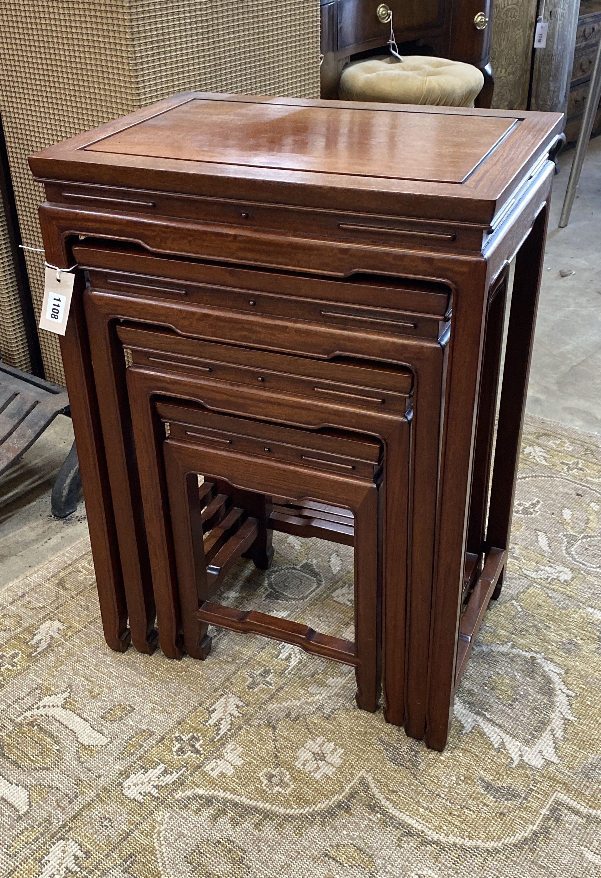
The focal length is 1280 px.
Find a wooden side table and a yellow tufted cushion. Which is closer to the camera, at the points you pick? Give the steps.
Wooden side table: pixel (337, 238), depth ≈ 136.4 cm
Yellow tufted cushion: pixel (411, 81), depth ≈ 291.3 cm
Depths: 136.4 < 291.3
Answer: wooden side table
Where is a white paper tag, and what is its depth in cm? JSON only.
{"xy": [56, 300], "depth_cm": 152.1}
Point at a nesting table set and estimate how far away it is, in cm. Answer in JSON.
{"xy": [302, 364], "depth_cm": 145.2}
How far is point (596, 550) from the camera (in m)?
2.00
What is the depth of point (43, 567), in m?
1.98
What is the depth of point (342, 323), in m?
1.41
